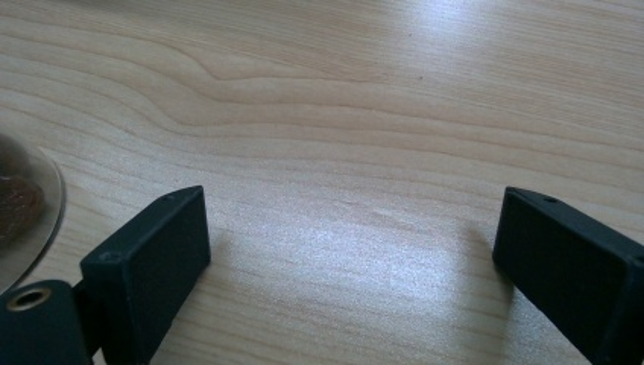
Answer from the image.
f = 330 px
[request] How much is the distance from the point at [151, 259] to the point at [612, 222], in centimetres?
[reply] approximately 13.3 centimetres
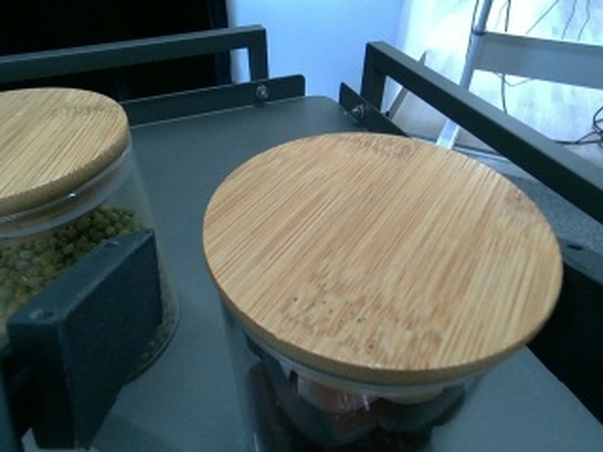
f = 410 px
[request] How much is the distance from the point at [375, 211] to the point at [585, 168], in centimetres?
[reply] approximately 12.2 centimetres
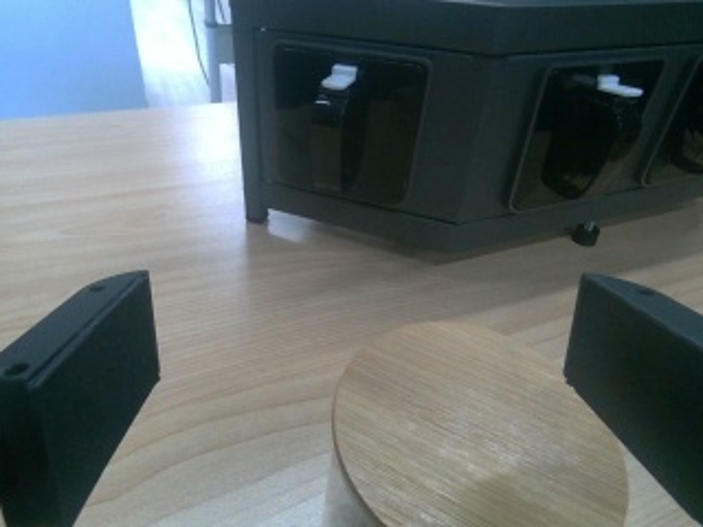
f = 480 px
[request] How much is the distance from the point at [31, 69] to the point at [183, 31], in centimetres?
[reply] approximately 165.8 centimetres
